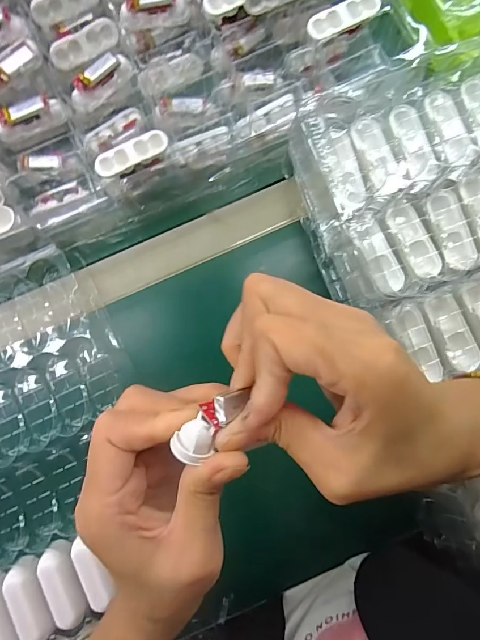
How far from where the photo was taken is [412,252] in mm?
300

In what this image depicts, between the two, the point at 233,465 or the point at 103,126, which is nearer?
the point at 233,465

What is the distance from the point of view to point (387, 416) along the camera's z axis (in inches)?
5.43

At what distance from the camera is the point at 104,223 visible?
13.96 inches

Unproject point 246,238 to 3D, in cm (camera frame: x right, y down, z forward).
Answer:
(0.6, -7.9, 36.3)

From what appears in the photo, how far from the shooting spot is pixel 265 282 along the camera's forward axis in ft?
0.503

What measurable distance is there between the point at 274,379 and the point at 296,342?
0.018 m

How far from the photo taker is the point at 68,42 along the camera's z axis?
329mm

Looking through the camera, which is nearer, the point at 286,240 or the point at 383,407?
the point at 383,407

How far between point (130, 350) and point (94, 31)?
0.943 ft

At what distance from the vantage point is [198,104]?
1.151 ft

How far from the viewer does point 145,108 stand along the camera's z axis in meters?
0.352

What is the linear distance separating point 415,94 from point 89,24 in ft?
0.935

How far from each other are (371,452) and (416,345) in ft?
0.564

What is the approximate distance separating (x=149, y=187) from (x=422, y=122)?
243mm

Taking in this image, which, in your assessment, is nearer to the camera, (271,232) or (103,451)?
(103,451)

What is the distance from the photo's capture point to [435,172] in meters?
0.299

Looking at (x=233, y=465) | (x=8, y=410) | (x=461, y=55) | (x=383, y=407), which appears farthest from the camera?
(x=8, y=410)

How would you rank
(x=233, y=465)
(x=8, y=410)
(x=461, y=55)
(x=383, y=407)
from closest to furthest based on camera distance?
(x=383, y=407), (x=233, y=465), (x=461, y=55), (x=8, y=410)

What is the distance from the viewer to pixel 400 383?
0.134 m

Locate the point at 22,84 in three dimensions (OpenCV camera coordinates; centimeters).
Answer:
(-19.3, -20.9, 33.2)

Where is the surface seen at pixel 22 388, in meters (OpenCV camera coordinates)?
(-0.201, 0.063, 0.350)

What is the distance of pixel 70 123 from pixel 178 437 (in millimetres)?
314
